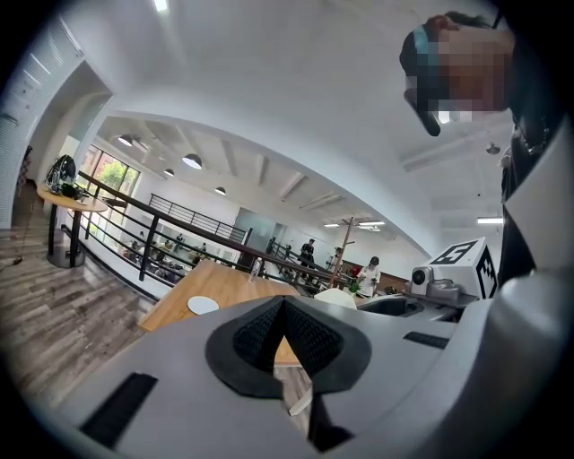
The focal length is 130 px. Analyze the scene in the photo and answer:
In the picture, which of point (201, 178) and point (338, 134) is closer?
point (338, 134)

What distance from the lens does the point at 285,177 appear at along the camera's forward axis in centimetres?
525.7

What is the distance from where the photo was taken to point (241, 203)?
6619 mm

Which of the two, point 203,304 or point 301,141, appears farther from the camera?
point 301,141

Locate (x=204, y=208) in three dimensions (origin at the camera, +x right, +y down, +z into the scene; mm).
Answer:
(-4168, -1090, 6432)

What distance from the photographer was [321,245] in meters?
6.94

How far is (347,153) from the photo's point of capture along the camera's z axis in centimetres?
176.0

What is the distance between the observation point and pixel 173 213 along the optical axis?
585.9 centimetres

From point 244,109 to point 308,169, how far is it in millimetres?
1175

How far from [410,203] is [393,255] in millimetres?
2808

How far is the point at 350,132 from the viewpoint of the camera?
69.96 inches

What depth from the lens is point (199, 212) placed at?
249.46 inches

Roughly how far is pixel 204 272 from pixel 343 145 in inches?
91.06

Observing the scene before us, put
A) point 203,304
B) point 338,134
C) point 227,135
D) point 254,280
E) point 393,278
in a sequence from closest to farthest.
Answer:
point 203,304, point 254,280, point 227,135, point 338,134, point 393,278

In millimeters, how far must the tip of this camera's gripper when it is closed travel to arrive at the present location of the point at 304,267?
1549

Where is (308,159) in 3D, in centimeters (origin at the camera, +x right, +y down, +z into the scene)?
(29.6, -87.0, 155.4)

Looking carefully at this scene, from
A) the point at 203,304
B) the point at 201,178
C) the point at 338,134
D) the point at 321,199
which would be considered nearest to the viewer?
the point at 203,304

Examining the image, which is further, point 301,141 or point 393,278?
point 393,278

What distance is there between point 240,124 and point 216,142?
3659mm

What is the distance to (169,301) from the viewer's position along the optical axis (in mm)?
452

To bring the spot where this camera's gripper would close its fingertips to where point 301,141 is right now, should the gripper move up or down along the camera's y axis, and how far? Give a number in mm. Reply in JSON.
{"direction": "up", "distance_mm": 1190}

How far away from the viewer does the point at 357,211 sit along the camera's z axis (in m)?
4.92

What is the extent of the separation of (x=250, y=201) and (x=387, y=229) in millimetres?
6242

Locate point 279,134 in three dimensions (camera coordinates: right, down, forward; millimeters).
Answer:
(-70, -1171, 1480)

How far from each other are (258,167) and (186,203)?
4.37 meters

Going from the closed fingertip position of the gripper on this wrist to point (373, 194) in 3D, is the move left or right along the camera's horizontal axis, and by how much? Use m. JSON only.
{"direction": "right", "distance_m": 1.348}

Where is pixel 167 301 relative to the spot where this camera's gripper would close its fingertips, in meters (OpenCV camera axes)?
(-0.526, 0.266, 0.332)
